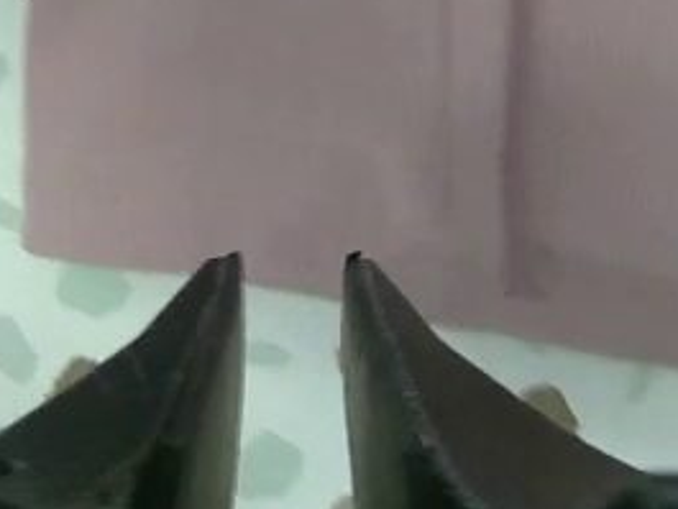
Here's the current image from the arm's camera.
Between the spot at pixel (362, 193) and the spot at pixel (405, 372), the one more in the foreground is the spot at pixel (405, 372).
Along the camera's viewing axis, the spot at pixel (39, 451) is 7.9 cm out.
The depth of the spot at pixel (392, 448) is 8.2 cm.
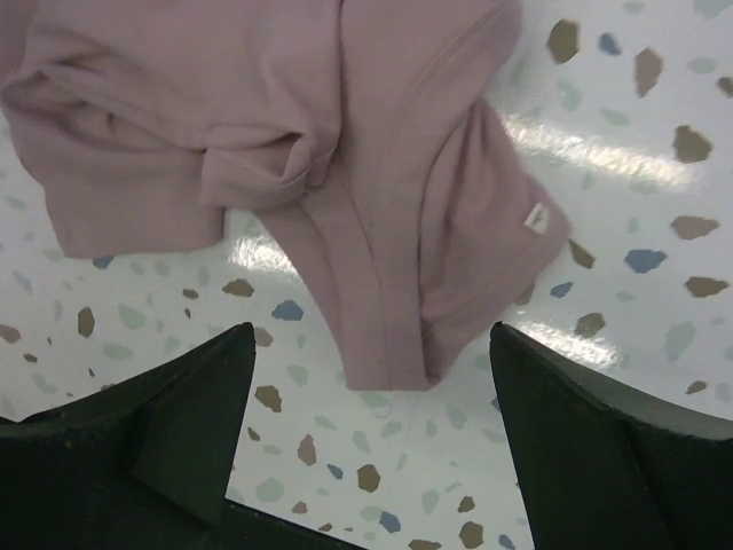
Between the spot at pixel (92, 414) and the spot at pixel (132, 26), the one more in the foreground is the spot at pixel (92, 414).
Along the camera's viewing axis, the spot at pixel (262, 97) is 19.2 cm out.
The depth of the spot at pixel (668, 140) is 21.1 cm.
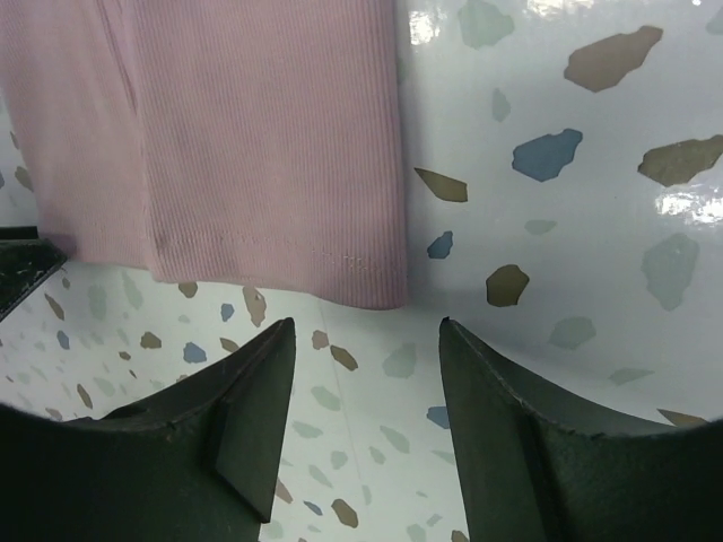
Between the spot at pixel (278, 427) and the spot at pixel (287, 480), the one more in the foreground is the spot at pixel (278, 427).
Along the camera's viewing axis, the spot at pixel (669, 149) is 11.0 cm out.
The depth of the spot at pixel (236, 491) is 8.5 cm.
